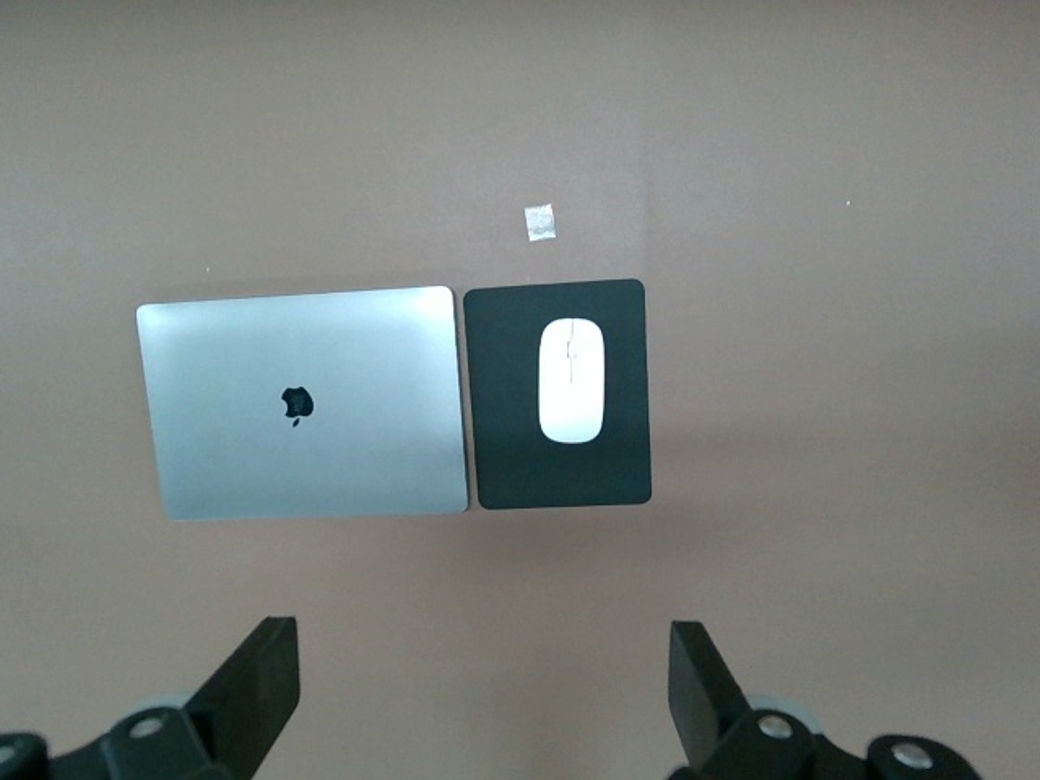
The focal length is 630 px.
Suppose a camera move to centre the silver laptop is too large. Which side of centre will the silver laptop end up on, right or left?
Right.
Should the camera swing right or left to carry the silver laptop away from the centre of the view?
Right.
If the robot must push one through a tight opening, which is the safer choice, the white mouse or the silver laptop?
The white mouse.
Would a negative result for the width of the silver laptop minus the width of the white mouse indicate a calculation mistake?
Yes.
